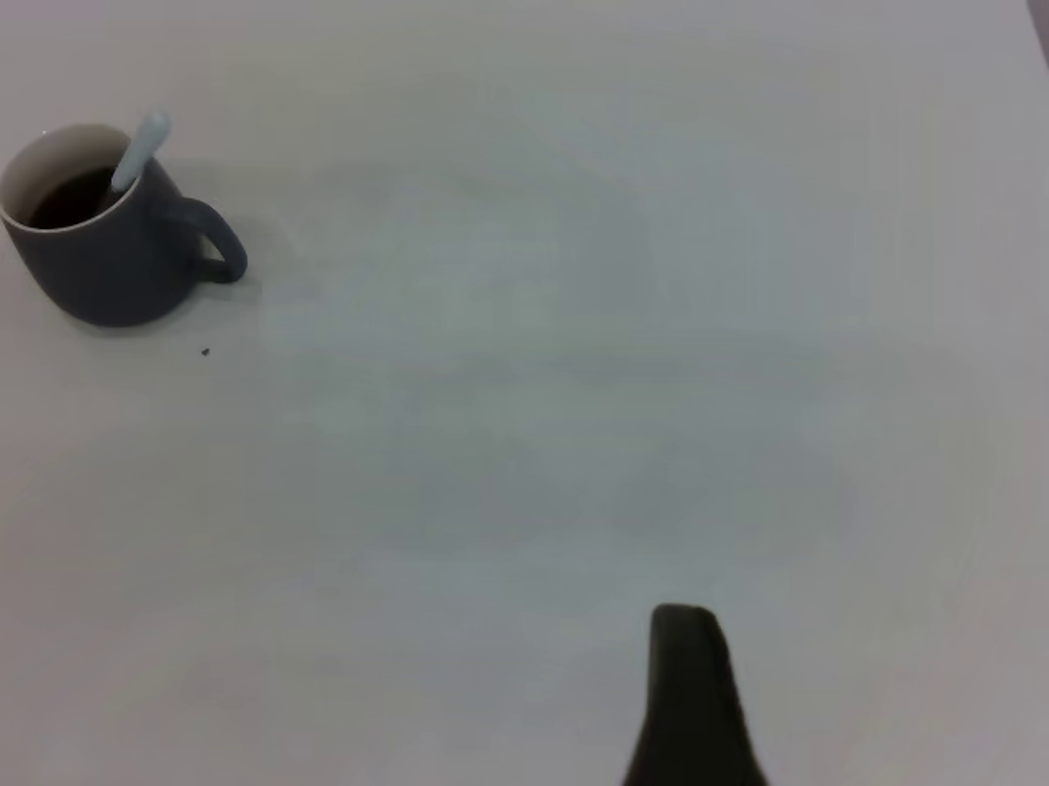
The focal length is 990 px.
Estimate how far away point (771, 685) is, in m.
0.474
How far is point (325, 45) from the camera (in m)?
0.707
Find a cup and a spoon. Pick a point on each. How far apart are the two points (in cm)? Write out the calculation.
Cup: pixel (107, 248), depth ~ 53.8 cm
Spoon: pixel (141, 151), depth ~ 53.1 cm
Difference across the image ~ 5.4 cm
Depth difference = 53.8 - 53.1 = 0.7 cm
Total distance = sqrt(difference across the image**2 + depth difference**2) = sqrt(5.4**2 + 0.7**2) = 5.4 cm
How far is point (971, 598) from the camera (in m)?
0.492
